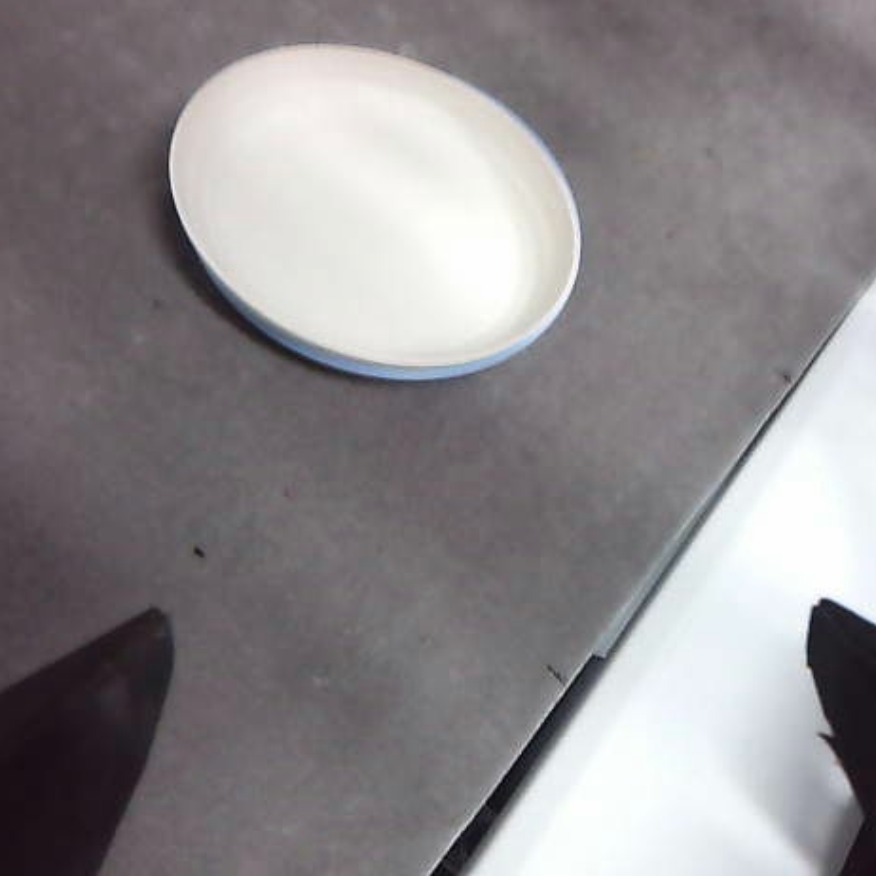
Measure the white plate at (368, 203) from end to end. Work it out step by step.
Actual size ≈ 20.4 cm
Endpoints: (181, 116), (562, 307)
Size in the image = √((562 - 181)² + (307 - 116)²) = 426 px
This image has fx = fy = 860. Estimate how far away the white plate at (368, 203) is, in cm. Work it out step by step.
Distance = focal length × actual size / size in the image = 860 × 20.4 / 426 = 41.2 cm
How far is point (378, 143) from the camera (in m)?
0.47
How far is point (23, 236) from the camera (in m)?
0.40
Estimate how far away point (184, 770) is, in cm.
32.0
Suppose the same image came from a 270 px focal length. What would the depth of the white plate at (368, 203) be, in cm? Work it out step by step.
Distance = focal length × actual size / size in the image = 270 × 20.4 / 426 = 12.9 cm
